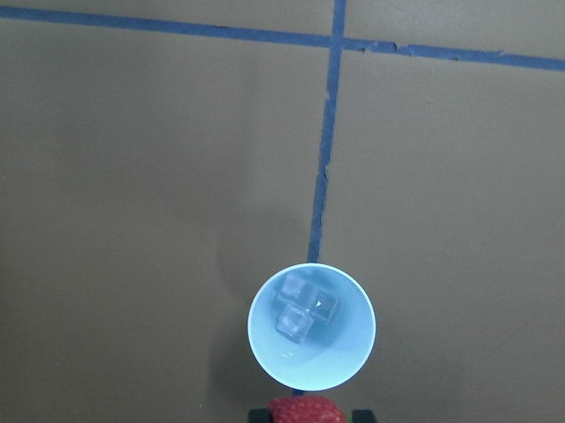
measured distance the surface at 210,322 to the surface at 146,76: 20.6 cm.
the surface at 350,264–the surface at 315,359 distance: 8.1 cm.
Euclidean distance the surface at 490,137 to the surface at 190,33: 25.7 cm.
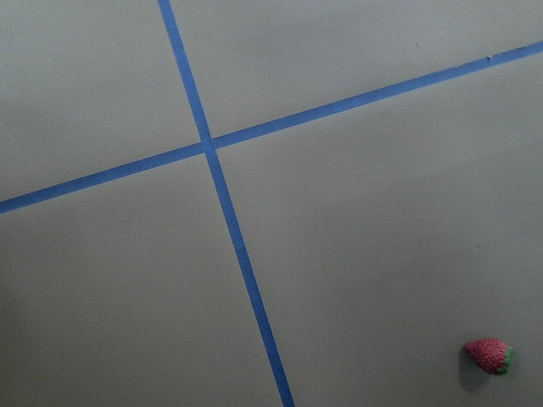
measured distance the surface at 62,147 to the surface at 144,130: 7.2 cm.
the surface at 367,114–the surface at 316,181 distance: 7.6 cm.
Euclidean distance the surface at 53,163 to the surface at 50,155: 0.7 cm.
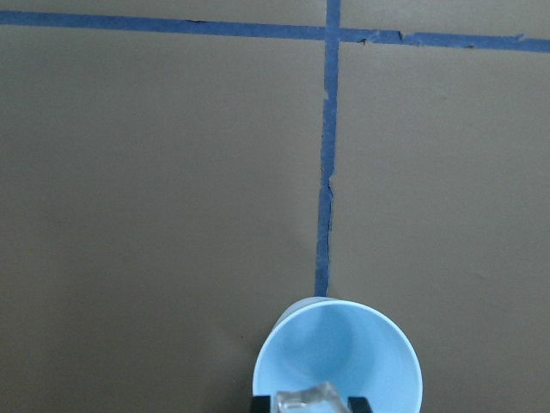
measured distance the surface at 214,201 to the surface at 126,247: 6.5 cm.
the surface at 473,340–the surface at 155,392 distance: 21.2 cm.
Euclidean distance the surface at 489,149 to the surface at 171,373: 26.3 cm.
